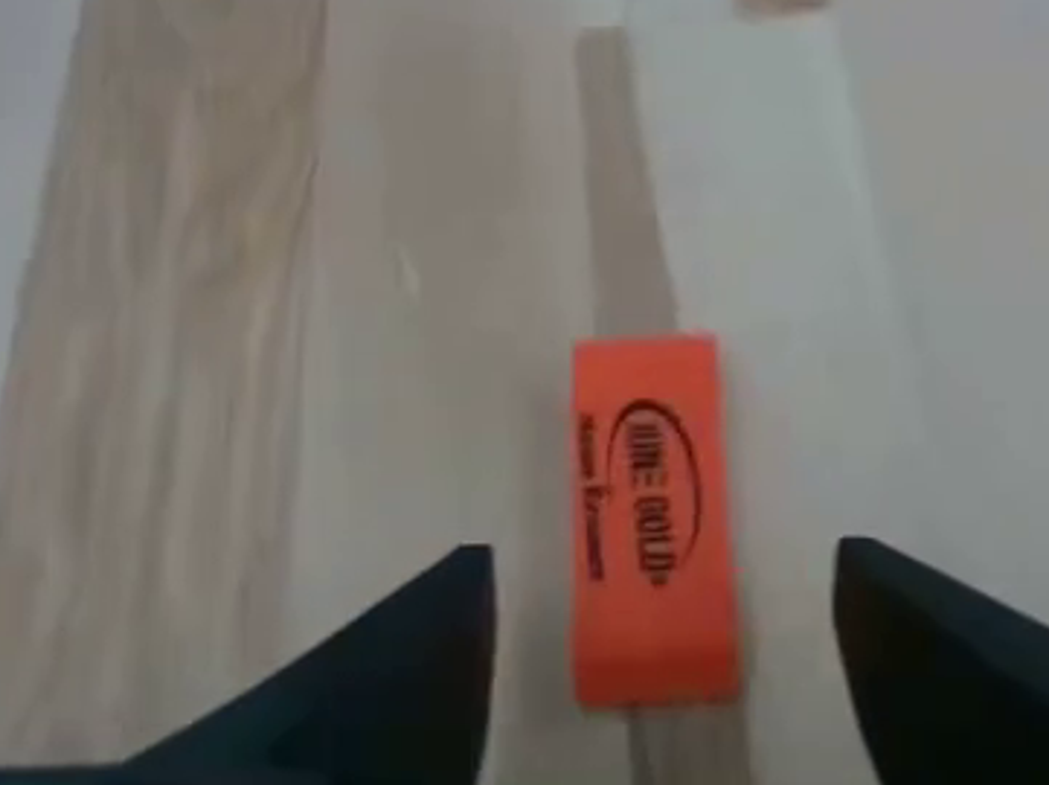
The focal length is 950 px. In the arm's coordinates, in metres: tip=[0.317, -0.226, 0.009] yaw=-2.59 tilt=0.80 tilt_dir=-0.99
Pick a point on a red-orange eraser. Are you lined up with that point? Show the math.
Red-orange eraser: pixel (652, 510)
Going straight down, the gripper lands at: (657, 600)
Gap right in the picture ≈ 0.000 m
Gap up in the picture ≈ 0.012 m
Picture right, in the arm's axes = (cos(yaw), sin(yaw)) = (cos(-2.59), sin(-2.59)) = (-0.852, -0.524)
Picture up, in the arm's axes = (-sin(yaw), cos(yaw)) = (0.524, -0.852)
Move = gap right · picture right + gap up · picture up = 0.000 · (-0.852, -0.524) + 0.012 · (0.524, -0.852) = (0.006, -0.010) m
New position = tip + move = (0.317, -0.226) + (0.006, -0.010) = (0.323, -0.236) m
Length of the move = √(0.006² + (-0.010)²) = 0.012 m
Lined up (within 0.02 m)? 0.012 < 0.02, so yes
